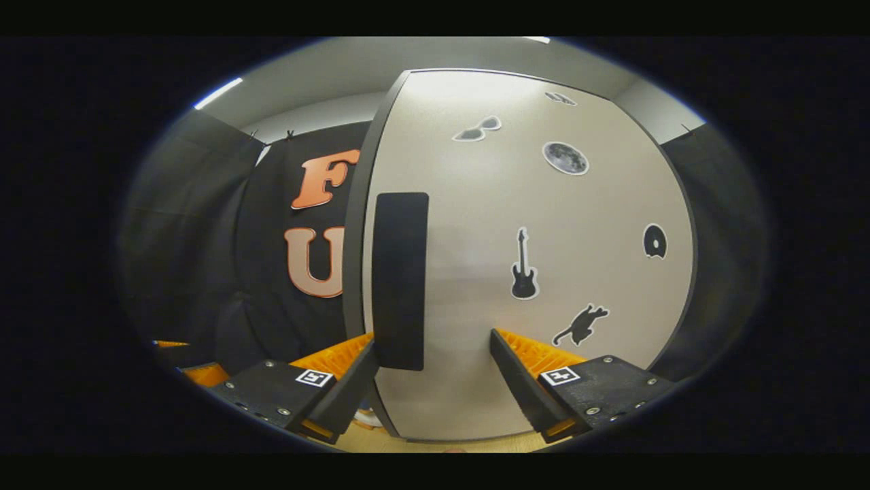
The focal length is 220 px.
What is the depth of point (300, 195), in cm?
81.1
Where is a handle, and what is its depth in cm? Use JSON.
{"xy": [399, 279], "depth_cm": 12.5}
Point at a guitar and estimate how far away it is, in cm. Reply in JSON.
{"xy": [519, 269], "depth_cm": 16.7}
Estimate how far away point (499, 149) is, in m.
0.185
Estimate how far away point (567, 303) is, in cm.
16.2
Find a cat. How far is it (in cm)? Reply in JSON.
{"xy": [581, 324], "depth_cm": 15.9}
